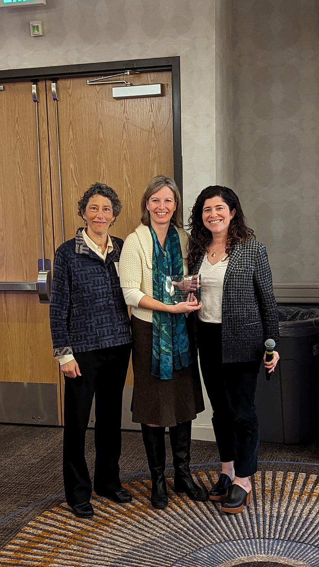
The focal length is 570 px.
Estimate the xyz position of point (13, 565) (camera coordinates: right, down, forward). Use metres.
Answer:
(-0.55, 1.07, 2.15)

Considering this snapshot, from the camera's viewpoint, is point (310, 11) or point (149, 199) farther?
point (310, 11)

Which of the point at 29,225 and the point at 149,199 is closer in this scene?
the point at 149,199

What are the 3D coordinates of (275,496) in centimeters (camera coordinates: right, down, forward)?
(54, 98, 263)

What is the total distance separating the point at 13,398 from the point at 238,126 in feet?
7.78

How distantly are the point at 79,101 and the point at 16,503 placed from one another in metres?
2.32

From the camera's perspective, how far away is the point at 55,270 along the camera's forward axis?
8.19ft

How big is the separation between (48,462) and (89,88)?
2216 millimetres

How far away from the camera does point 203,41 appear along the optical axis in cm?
320

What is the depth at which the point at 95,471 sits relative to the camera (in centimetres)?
270

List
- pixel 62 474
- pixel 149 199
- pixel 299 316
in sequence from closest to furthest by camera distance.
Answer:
pixel 149 199 < pixel 62 474 < pixel 299 316

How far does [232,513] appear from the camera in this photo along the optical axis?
8.13 ft

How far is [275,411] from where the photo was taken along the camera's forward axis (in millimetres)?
3312

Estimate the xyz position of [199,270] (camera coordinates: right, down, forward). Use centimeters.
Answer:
(17, -6, 249)

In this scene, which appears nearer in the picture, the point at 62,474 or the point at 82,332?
the point at 82,332

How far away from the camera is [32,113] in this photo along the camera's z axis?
3.57m

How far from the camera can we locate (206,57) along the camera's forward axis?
321cm

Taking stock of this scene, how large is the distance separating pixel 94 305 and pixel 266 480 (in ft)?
4.05

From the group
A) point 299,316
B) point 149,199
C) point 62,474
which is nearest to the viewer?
point 149,199

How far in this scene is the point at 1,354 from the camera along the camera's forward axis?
379 cm

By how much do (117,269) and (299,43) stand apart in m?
2.19

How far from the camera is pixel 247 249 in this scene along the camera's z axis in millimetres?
2418

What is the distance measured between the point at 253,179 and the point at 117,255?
5.38 feet
